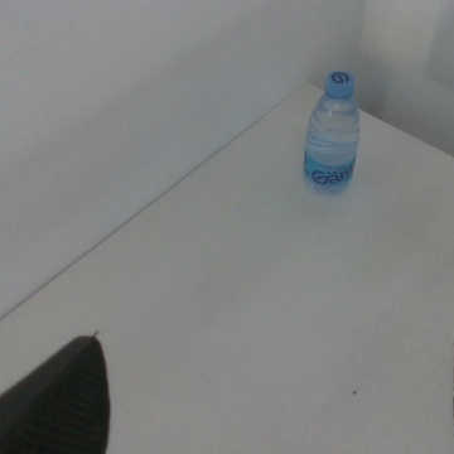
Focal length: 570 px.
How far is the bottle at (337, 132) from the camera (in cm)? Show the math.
Real span ≈ 6.2 cm
Endpoints: (307, 128), (358, 136)
Span in pixels = √((358 - 307)² + (136 - 128)²) = 52 px
Depth = focal length · real span / span in pixels = 570 · 6.2 / 52 = 68.0 cm
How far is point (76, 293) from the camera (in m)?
0.65
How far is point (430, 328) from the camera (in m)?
0.62
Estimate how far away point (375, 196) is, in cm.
73.9
